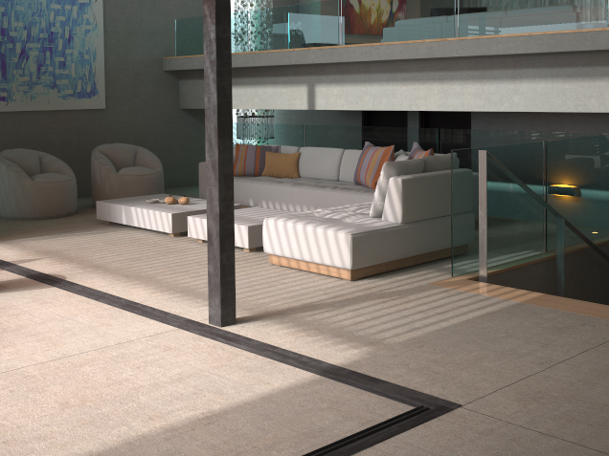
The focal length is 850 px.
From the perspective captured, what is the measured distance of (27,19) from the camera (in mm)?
10723

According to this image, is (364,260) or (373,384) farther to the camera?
(364,260)

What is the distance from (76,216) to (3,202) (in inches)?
33.2

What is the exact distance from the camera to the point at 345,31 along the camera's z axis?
32.6 feet

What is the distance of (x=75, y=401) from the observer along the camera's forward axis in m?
4.13

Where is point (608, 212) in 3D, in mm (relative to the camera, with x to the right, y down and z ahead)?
(2934, -158, 8325)

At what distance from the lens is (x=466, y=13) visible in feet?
28.6

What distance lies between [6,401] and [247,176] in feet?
21.2

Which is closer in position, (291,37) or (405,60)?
(405,60)

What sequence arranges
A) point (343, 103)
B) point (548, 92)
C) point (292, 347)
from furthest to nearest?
point (343, 103)
point (548, 92)
point (292, 347)

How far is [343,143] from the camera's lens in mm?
11012

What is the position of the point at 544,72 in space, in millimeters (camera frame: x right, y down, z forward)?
(2356, -1532, 8278)

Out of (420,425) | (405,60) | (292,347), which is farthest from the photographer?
(405,60)

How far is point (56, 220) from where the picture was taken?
31.7 feet

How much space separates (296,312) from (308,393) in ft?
4.69

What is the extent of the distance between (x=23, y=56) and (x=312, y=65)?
379cm

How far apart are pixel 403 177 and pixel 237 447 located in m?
3.58

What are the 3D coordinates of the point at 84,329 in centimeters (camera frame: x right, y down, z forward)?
(-137, 63, 533)

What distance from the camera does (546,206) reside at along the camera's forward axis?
23.3 ft

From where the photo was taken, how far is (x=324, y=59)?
9.97 m

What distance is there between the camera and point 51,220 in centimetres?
966

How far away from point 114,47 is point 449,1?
5.12m

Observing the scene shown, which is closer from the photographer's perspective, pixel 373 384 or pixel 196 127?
pixel 373 384
